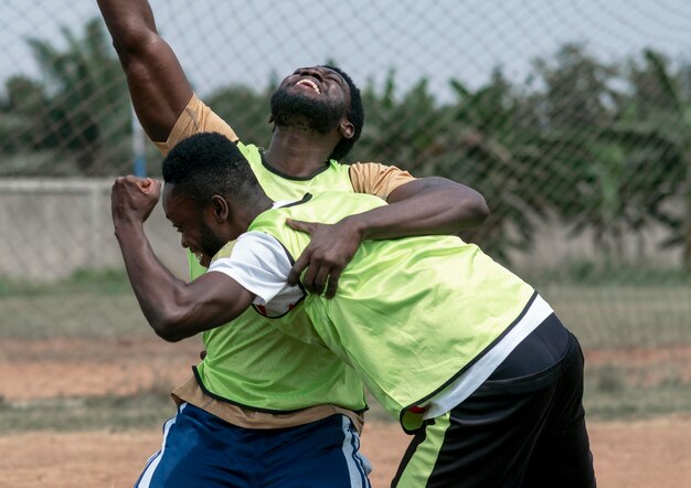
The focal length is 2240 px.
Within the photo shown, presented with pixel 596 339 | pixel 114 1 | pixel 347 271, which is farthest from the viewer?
pixel 596 339

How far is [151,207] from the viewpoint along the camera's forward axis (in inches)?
249

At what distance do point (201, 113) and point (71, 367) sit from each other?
14373 millimetres

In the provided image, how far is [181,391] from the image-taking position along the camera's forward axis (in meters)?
7.40

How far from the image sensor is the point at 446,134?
821 inches

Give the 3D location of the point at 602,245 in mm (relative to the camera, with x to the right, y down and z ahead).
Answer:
(4724, 30, 41156)

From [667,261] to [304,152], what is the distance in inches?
1699

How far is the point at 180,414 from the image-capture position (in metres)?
7.31

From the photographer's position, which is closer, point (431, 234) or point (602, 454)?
point (431, 234)

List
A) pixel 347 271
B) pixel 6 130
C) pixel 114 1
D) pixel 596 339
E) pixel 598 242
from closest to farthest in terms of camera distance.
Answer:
pixel 347 271 < pixel 114 1 < pixel 596 339 < pixel 598 242 < pixel 6 130

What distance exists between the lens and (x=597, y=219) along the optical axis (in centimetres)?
4003

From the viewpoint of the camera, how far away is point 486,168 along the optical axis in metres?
20.5

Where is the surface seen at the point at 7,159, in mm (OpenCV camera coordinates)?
(-5173, -1291, 34187)

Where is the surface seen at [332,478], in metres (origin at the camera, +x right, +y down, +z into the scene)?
(-0.04, 0.74, 7.05)

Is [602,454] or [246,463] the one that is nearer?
[246,463]

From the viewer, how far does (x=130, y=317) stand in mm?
30891

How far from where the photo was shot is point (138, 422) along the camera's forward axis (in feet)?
51.3

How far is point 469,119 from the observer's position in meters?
21.2

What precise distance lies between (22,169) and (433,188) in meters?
24.5

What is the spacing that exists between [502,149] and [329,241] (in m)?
14.7

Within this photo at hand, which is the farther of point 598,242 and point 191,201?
point 598,242

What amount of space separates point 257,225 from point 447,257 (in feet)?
1.79

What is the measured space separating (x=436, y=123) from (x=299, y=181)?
12.8 meters
